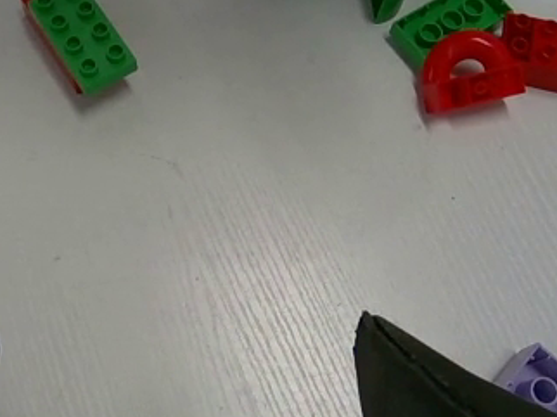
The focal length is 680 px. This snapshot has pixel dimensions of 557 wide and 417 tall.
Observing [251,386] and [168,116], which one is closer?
[251,386]

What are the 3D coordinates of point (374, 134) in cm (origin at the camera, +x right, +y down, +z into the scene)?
(5.1, -4.0, 38.2)

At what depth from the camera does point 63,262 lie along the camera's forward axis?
0.334 m

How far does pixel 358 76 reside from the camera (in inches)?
15.55

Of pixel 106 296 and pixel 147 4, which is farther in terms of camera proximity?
pixel 147 4

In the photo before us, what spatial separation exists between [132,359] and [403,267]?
0.475 feet

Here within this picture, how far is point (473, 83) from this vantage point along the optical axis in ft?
1.241

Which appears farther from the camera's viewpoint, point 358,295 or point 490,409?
point 358,295

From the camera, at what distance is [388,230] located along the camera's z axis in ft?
1.183

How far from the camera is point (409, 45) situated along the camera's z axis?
39.4 cm

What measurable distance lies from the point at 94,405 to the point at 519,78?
0.277m

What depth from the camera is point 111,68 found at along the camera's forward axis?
1.143 feet

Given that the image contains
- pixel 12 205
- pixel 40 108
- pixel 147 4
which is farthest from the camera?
pixel 147 4

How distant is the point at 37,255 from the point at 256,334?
118mm

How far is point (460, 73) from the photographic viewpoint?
0.401 metres

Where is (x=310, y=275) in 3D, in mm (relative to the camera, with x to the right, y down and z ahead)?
(16, 34, 346)

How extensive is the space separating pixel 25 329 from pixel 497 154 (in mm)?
266

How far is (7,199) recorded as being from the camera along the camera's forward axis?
0.343 meters

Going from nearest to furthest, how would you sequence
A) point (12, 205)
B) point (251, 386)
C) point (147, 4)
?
1. point (251, 386)
2. point (12, 205)
3. point (147, 4)

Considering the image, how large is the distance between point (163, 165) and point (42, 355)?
0.385ft

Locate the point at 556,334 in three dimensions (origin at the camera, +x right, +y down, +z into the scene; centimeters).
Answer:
(13.7, 6.3, 34.9)

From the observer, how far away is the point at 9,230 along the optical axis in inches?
13.25

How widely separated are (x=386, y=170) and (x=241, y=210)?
82mm
